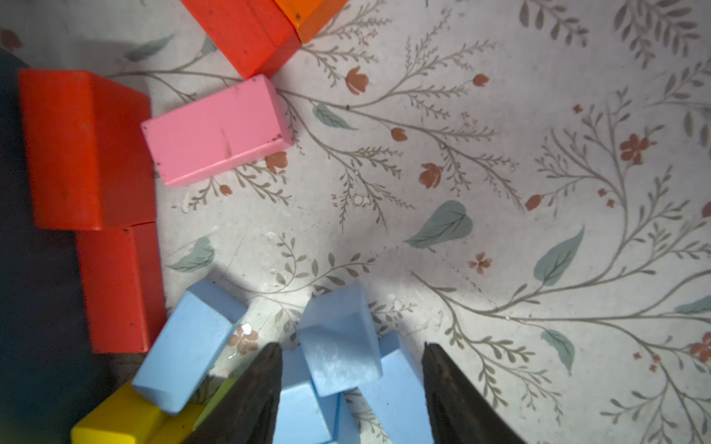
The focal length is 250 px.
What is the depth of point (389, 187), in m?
0.13
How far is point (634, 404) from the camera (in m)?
0.13
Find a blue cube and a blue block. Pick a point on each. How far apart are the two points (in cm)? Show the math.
Blue cube: at (393, 395), depth ≈ 12.3 cm
Blue block: at (206, 316), depth ≈ 12.3 cm
Gap in the image plane ≈ 10.0 cm
Depth gap = 12.3 - 12.3 = 0.0 cm
Straight-line distance = √(gap in the image plane² + depth gap²) = √(10.0² + 0.0²) = 10.0 cm
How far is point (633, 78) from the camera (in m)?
0.12
